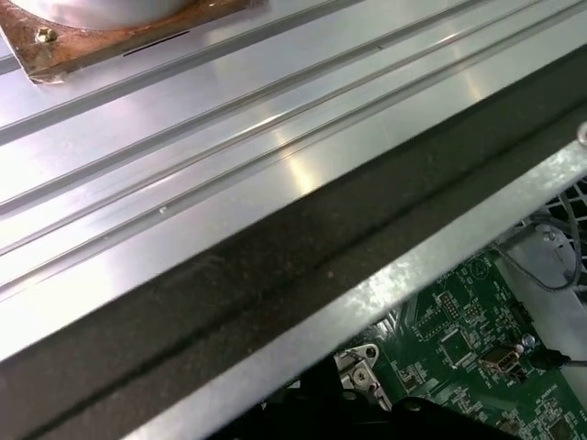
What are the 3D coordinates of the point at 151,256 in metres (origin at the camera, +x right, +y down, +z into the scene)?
(-0.080, 0.018, 0.206)

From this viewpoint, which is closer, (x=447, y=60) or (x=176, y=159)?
(x=176, y=159)

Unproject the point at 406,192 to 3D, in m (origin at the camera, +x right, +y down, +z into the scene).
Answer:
(0.015, -0.004, 0.049)

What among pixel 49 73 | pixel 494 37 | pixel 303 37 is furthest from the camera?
pixel 494 37

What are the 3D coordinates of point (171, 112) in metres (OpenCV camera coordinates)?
(-0.074, -0.069, 0.221)

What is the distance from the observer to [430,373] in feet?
0.655

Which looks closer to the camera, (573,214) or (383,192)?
(383,192)

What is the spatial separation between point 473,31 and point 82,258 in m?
0.312

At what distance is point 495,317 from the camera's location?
21.4cm

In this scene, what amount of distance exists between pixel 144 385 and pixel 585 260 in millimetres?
288

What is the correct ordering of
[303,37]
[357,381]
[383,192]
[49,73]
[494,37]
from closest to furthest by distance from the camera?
1. [383,192]
2. [357,381]
3. [49,73]
4. [303,37]
5. [494,37]

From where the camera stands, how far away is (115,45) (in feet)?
0.703

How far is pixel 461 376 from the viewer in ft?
0.666

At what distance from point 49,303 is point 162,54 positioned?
6.33 inches

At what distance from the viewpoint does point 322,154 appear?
0.235 metres

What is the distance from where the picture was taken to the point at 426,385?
7.79 inches

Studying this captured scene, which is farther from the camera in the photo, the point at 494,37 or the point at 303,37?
the point at 494,37

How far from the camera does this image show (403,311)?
20.3 cm

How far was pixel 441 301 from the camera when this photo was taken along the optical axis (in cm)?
20.9

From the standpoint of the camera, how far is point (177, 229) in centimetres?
21.1

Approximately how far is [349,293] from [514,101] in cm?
4.0

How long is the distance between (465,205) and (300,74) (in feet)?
0.700

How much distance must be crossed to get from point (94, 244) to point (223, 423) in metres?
0.190
